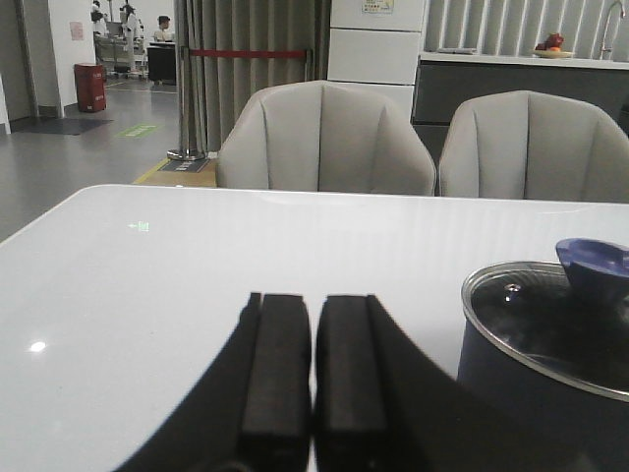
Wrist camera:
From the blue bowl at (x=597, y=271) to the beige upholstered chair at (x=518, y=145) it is 91 centimeters.
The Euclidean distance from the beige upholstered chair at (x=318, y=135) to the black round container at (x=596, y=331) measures 89 centimeters.
